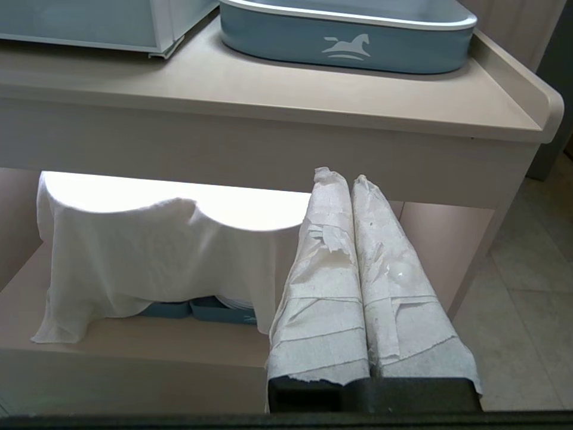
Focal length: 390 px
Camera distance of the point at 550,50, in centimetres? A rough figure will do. 156 centimetres.
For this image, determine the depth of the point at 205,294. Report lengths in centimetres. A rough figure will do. 73 centimetres.
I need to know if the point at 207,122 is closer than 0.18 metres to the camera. No.
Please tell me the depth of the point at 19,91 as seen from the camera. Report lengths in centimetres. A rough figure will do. 38 centimetres.
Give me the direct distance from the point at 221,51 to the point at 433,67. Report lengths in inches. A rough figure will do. 10 inches.
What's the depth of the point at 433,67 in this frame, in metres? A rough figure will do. 0.46 metres.
